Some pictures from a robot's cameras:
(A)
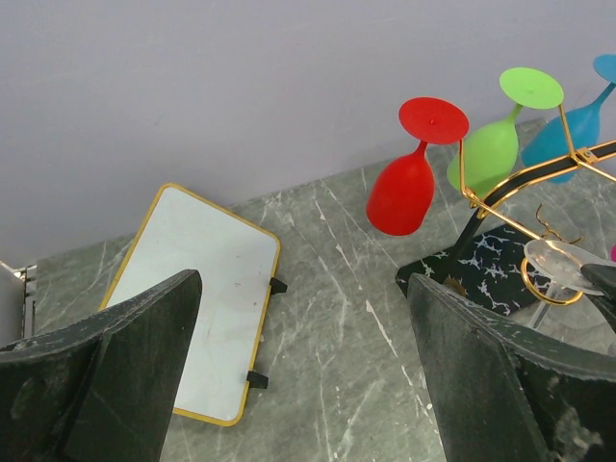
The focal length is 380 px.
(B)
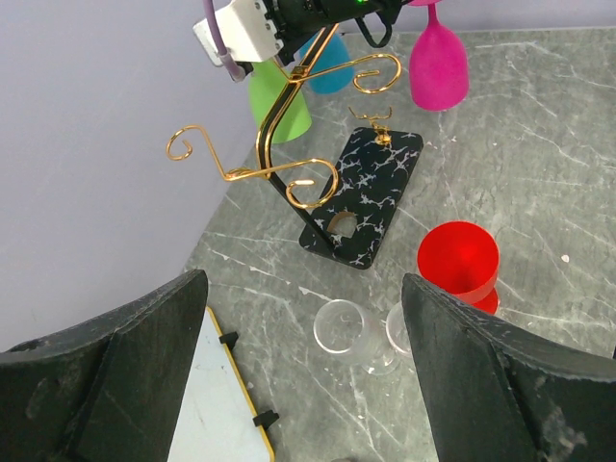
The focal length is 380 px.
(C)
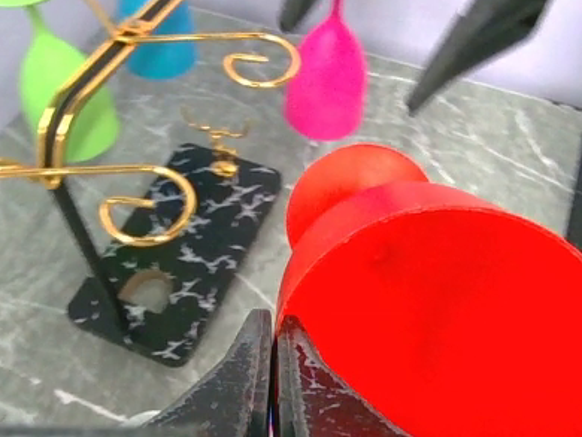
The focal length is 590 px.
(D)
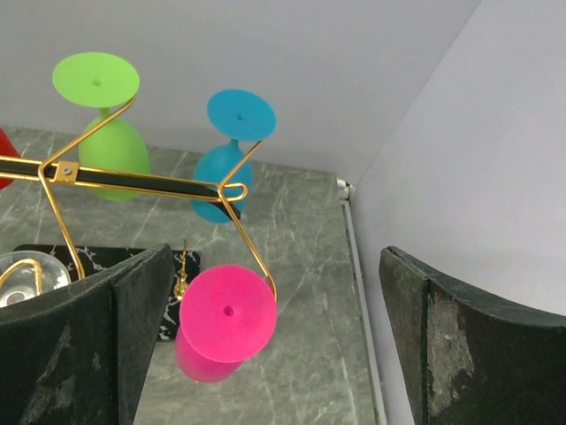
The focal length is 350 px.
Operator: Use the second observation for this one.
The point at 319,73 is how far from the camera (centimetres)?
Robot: Approximately 45.0cm.
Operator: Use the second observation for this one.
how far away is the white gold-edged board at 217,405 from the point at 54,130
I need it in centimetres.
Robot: Approximately 46.4cm.
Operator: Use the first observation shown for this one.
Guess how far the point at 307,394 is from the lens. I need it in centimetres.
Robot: Approximately 52.7cm.
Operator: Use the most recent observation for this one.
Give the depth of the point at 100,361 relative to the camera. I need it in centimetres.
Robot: Approximately 9.2cm.
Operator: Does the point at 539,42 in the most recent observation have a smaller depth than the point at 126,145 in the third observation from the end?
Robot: Yes.
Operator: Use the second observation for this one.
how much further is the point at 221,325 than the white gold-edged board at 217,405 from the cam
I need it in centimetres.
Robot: Approximately 12.1cm.
